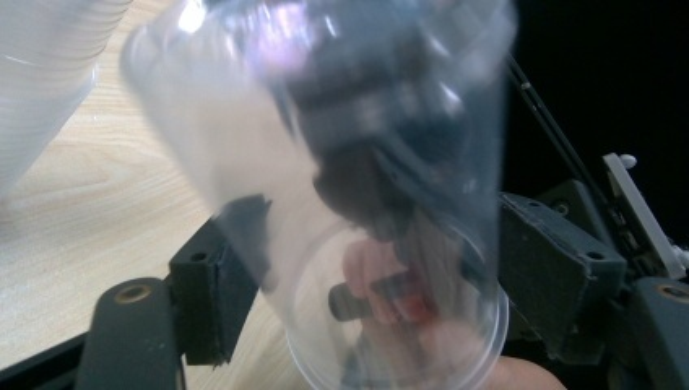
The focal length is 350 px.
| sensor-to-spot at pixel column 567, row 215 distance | 157 millimetres |
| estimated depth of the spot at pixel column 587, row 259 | 65 millimetres |
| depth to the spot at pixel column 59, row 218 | 195 millimetres |
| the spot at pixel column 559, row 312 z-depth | 72 millimetres |
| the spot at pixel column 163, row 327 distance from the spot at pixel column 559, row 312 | 75 millimetres |
